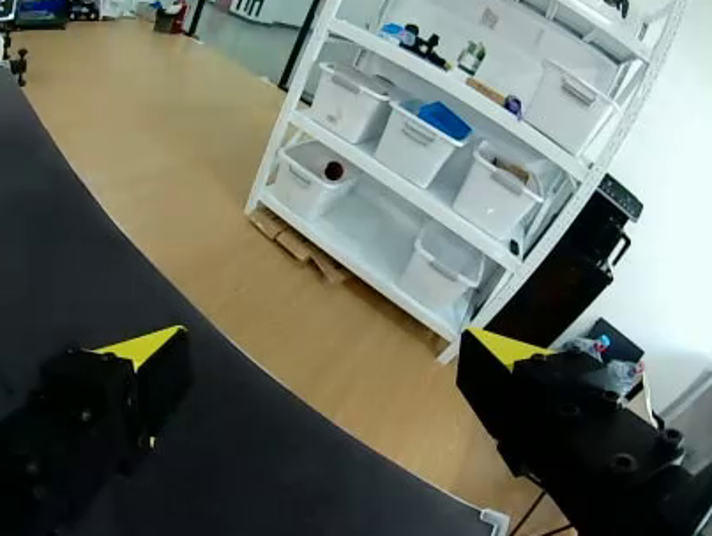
### Which of the two, the spot at (403,436) or the spot at (193,444), is further from the camera? Answer in a sentence.
That would be the spot at (403,436).

### closest to cam between the spot at (129,108) and the spot at (302,41)? Answer in a sentence.
The spot at (129,108) is the nearer one.

### Next: the spot at (264,114) or the spot at (511,290), which is closer to the camera? Answer in a sentence.
It looks like the spot at (511,290) is nearer.

### In three-dimensional space, how far apart are the spot at (324,22) and the spot at (264,114)? Round it. Tell me briefly.
Around 1.6 meters, point to point.

### From the camera, how far is the spot at (324,22)? Round it. Answer in a sentence.
The camera is 1.2 meters from the spot at (324,22).

